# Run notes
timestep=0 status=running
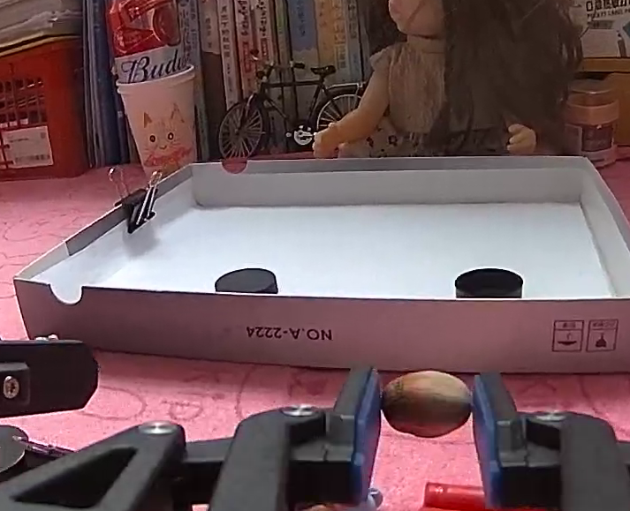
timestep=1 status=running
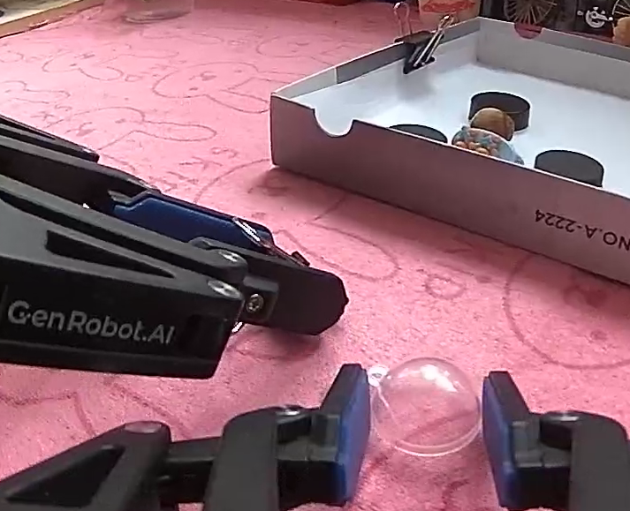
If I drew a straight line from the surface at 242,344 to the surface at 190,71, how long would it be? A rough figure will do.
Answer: 12 in
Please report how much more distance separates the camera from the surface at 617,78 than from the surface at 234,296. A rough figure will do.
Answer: 10 in
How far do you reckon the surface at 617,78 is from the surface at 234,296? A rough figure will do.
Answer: 14 in
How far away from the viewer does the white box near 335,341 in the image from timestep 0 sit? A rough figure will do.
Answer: 11 in
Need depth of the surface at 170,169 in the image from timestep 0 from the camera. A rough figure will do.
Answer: 25 in
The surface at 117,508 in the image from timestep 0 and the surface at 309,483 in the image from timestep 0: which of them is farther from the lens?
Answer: the surface at 309,483 in the image from timestep 0
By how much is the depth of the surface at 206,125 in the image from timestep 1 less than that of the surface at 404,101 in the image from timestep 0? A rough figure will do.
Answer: 7 in
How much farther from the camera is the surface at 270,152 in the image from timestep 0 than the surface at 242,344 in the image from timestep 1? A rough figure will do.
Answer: 17 in
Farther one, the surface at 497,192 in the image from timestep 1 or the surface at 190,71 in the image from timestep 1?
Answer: the surface at 190,71 in the image from timestep 1
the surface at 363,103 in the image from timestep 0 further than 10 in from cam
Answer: yes
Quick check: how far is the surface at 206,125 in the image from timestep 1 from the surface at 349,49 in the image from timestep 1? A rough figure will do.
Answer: 7 in
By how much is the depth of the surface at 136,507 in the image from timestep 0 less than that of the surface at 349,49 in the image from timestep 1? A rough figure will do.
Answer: 16 in
